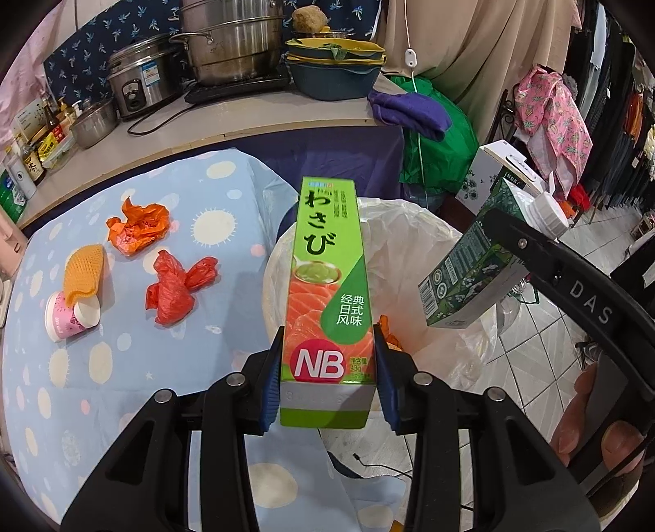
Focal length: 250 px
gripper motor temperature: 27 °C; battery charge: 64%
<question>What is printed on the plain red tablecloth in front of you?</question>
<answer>The tablecloth isn't plain red; it's light blue with pale dots.</answer>
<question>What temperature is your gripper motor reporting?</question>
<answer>My gripper motor is reporting 27 °C.</answer>
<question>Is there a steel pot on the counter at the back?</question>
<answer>Yes, there is.</answer>
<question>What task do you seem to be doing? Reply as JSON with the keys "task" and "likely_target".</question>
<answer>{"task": "clearing rubbish off the table", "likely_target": "bin with a white liner"}</answer>
<question>Check which of the crumpled orange wrapper at (x=137, y=225) and the scrunched red plastic bag at (x=176, y=287) is farther from the camera.</question>
<answer>the crumpled orange wrapper</answer>
